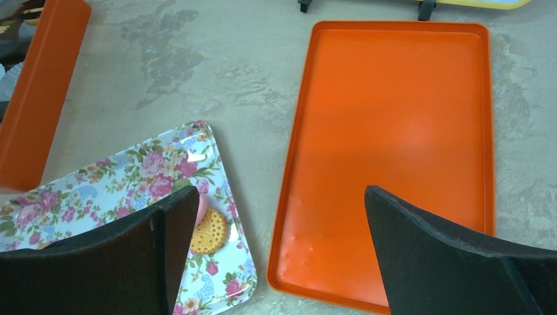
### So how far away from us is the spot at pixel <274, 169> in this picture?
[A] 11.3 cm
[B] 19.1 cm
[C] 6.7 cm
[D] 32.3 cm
D

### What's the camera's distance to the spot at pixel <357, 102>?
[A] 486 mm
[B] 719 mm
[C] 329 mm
C

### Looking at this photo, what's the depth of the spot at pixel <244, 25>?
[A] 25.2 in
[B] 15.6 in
B

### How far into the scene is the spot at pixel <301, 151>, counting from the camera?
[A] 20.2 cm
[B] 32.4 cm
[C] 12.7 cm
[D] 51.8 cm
B

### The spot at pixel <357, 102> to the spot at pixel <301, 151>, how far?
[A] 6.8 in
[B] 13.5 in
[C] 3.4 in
C

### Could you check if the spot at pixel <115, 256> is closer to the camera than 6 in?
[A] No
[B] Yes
B

